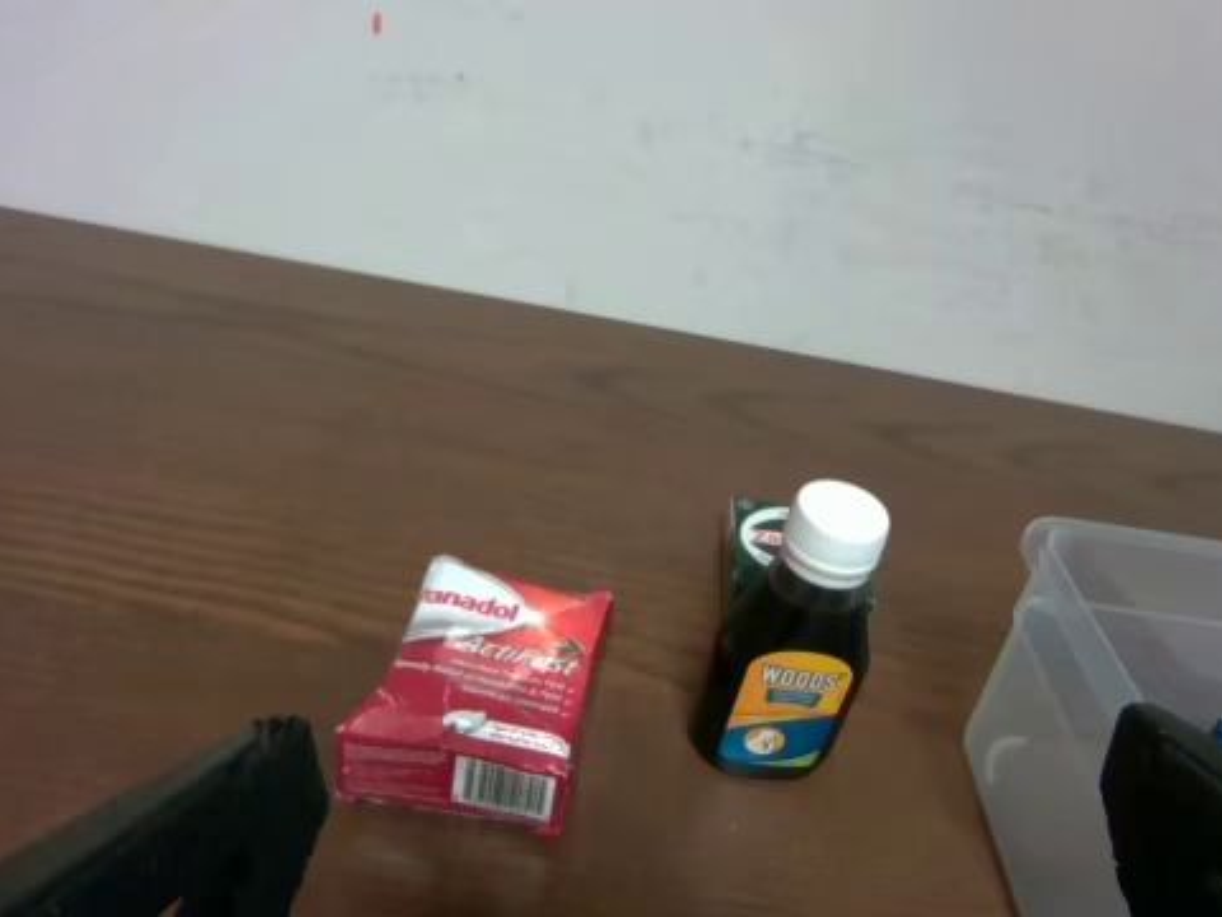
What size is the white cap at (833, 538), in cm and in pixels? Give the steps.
Real size ≈ 3.2 cm
Edges: (818, 585), (851, 486)
Size in the image = √((851 - 818)² + (585 - 486)²) = 104 px
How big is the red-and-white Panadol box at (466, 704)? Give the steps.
Real size ≈ 7.9 cm
Edges: (444, 807), (494, 575)
Size in the image = √((494 - 444)² + (807 - 575)²) = 237 px
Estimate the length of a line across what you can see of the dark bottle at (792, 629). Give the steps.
Real size ≈ 4.7 cm
Edges: (733, 602), (867, 664)
Size in the image = √((867 - 733)² + (664 - 602)²) = 148 px
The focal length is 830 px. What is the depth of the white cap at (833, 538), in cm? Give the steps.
Distance from the camera = focal length · real size / size in the image = 830 · 3.2 / 104 = 25.5 cm
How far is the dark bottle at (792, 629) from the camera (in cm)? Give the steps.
Distance from the camera = focal length · real size / size in the image = 830 · 4.7 / 148 = 26.4 cm
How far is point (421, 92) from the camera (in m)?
0.520
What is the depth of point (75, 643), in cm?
28.6
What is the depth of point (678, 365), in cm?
56.7
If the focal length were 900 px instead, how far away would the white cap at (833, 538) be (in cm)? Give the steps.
Distance from the camera = focal length · real size / size in the image = 900 · 3.2 / 104 = 27.7 cm
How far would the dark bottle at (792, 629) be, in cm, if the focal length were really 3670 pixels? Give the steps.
Distance from the camera = focal length · real size / size in the image = 3670 · 4.7 / 148 = 116.5 cm
